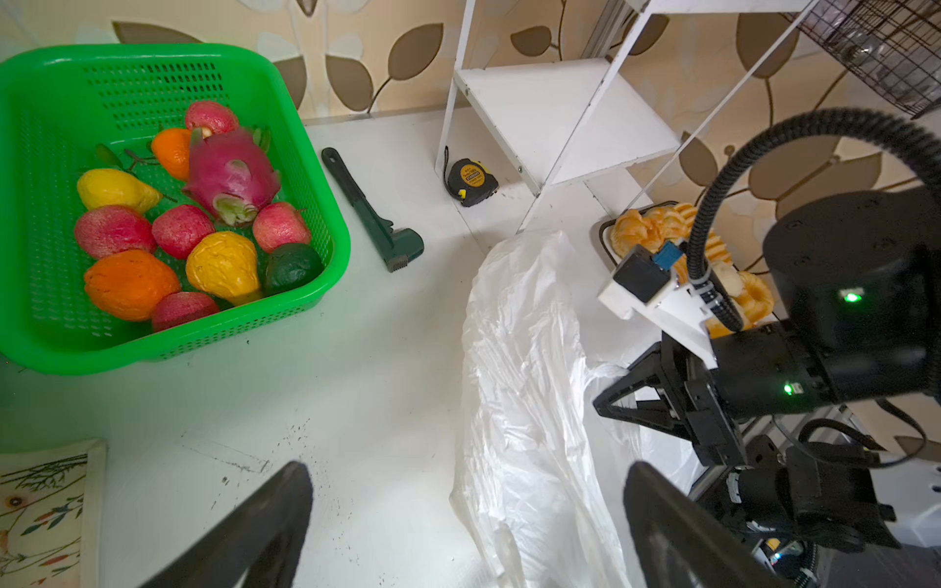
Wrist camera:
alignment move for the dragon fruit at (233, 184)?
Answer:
Left: 10.0 inches, up: 1.1 inches.
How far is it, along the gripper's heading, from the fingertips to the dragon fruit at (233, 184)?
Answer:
12.3 inches.
